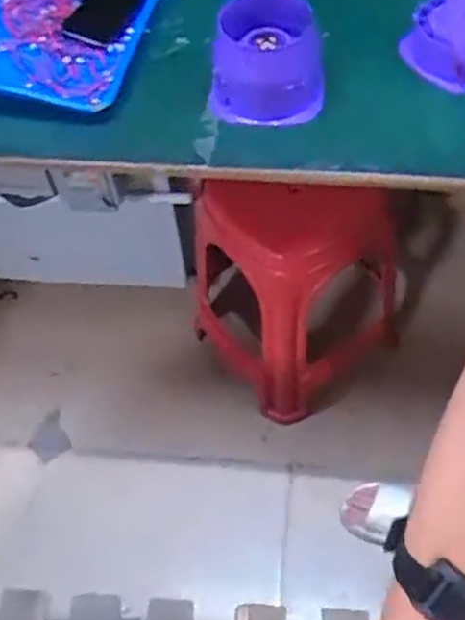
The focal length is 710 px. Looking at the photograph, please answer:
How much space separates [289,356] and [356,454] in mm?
239

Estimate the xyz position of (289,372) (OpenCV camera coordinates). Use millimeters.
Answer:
(115, 126, 1399)

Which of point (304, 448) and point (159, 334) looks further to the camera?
point (159, 334)

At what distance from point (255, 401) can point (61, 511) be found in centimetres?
43.9

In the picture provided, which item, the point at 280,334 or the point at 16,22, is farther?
the point at 280,334

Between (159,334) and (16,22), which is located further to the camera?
(159,334)

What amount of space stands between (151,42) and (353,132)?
0.300 meters

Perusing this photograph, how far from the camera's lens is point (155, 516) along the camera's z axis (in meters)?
1.375

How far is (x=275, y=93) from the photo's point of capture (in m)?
0.850

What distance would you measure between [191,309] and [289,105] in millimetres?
742

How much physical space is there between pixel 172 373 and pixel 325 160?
0.814 m

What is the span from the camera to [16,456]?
142.0 centimetres

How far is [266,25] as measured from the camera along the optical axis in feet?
2.783

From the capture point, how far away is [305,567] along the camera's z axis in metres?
1.297

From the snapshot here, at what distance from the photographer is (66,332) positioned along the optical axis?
161.1 cm

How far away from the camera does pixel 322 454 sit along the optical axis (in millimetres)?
1395

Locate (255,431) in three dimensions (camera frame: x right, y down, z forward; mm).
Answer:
(47, 249, 1433)

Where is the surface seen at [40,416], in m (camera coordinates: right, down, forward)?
(-0.396, 0.223, 1.481)

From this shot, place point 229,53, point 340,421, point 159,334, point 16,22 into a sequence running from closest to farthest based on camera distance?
point 229,53 < point 16,22 < point 340,421 < point 159,334

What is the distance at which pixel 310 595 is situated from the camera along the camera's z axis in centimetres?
126.6

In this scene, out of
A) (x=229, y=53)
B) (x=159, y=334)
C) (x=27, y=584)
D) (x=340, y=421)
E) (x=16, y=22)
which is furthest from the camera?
(x=159, y=334)

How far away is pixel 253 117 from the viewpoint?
85.6 centimetres

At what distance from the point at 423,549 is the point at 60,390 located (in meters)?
1.247
